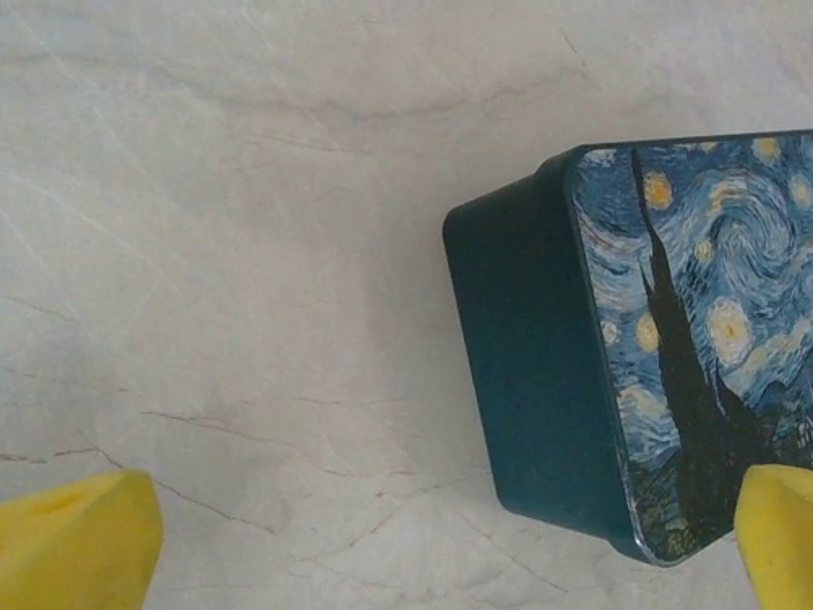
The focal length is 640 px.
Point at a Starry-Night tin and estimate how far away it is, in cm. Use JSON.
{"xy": [675, 312], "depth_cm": 20.3}
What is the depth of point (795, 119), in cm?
40.1
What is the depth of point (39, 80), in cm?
18.8
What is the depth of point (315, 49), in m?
0.236
